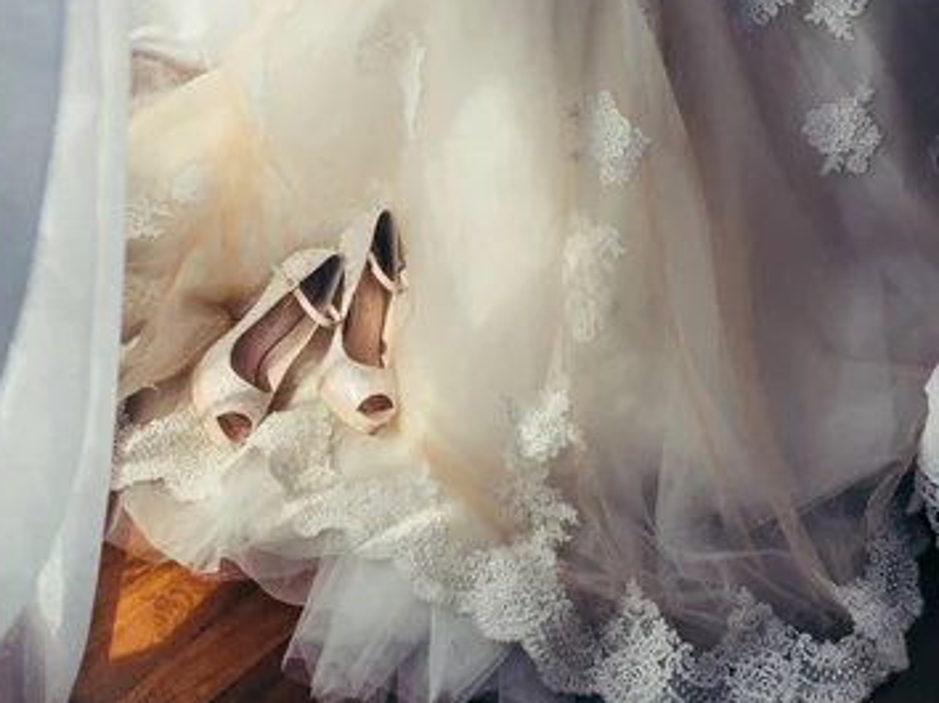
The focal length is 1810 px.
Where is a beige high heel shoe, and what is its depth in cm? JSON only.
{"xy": [367, 335], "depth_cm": 217.1}
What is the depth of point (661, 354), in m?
2.040
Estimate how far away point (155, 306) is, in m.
2.277
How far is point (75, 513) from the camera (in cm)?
175.9
